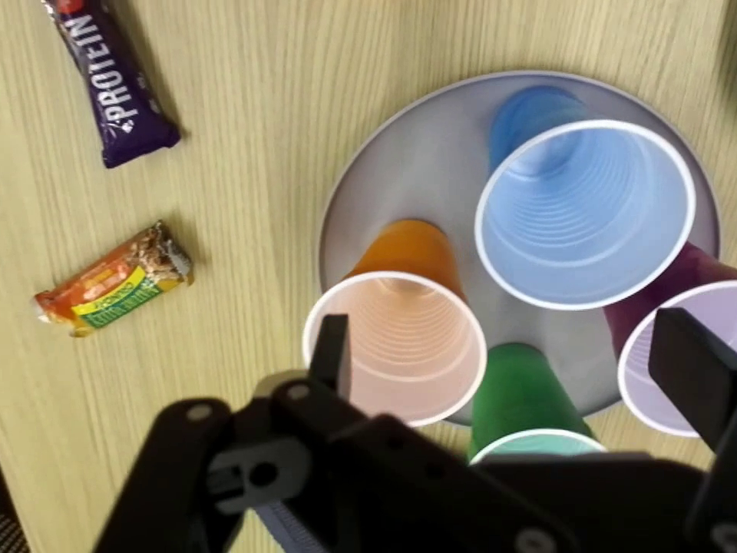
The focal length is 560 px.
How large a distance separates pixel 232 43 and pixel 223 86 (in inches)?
1.03

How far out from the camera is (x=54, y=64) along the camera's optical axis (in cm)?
36.2

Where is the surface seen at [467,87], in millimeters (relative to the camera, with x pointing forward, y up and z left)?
(336, 114, -60)

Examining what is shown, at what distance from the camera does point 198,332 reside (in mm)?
440

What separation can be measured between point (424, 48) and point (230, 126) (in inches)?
5.17

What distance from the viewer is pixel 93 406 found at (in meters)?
0.49

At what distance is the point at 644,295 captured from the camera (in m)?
0.28

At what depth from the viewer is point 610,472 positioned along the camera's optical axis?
0.09 meters

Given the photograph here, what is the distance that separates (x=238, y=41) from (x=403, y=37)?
3.90 inches

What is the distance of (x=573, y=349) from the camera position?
39.9 centimetres

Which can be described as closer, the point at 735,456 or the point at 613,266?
the point at 735,456

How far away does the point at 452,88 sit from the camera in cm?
33.7

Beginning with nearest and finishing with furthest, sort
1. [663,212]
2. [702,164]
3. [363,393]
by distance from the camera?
[663,212], [363,393], [702,164]

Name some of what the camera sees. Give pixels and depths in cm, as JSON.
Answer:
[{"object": "round grey plate", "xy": [391, 177], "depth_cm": 36.4}, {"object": "blue cup", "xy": [583, 222], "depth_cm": 30.6}, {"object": "purple protein bar", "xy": [114, 89], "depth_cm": 33.1}, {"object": "orange-wrapped bar", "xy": [117, 280], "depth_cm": 39.9}, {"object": "orange cup", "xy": [399, 354], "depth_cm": 32.9}]

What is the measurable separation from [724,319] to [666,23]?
0.17m

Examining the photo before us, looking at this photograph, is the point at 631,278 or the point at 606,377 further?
the point at 606,377

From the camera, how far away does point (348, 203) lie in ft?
1.23

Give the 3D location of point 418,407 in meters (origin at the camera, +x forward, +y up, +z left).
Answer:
(0.302, -0.071, -0.027)
